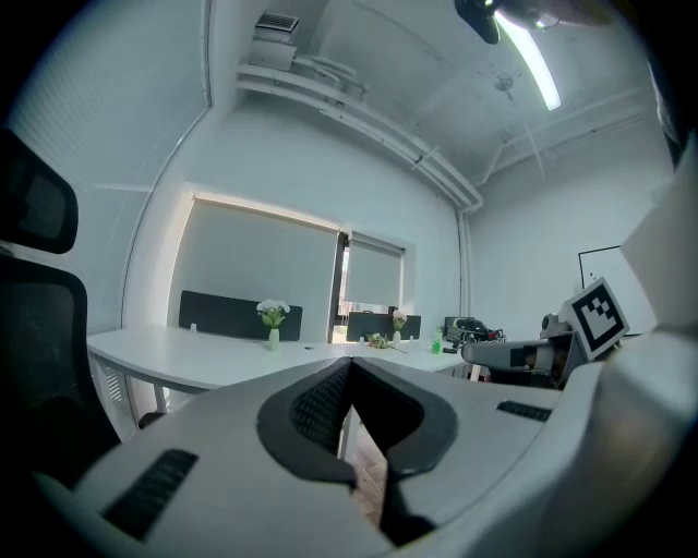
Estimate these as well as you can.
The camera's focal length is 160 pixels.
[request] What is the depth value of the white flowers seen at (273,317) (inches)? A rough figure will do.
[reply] The depth is 33 inches.
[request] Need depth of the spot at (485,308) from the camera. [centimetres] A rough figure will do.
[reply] Around 191 centimetres.
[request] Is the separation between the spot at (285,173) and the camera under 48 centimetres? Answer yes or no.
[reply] No
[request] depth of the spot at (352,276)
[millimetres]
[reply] 1495 millimetres or so.
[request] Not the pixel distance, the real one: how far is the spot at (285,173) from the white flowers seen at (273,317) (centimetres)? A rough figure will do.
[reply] About 109 centimetres apart.
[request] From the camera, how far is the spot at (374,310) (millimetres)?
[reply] I'd say 1719 millimetres.
